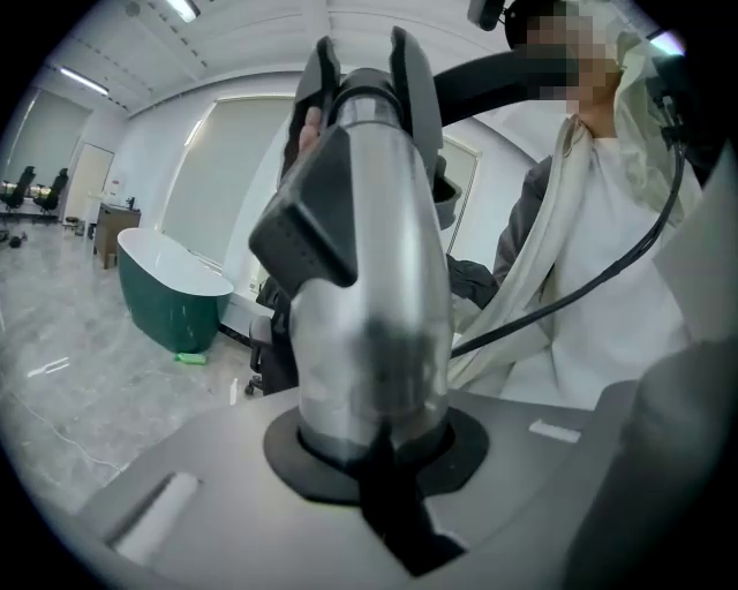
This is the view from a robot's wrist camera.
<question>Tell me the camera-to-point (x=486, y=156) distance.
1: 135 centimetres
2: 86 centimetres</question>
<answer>1</answer>
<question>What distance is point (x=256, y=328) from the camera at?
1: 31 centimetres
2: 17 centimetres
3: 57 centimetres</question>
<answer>3</answer>
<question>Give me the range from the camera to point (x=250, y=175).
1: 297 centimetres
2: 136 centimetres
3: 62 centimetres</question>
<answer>2</answer>
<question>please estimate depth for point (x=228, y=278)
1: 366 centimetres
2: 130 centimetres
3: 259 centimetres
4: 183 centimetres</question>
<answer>2</answer>
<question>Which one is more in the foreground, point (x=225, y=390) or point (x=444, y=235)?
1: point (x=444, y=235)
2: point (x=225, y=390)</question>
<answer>2</answer>
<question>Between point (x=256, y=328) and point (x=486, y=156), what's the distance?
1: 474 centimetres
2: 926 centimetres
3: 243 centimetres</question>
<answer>3</answer>
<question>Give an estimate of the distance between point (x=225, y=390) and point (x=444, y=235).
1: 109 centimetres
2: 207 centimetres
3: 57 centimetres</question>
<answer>2</answer>
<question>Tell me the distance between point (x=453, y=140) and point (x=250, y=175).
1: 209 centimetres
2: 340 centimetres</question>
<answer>1</answer>
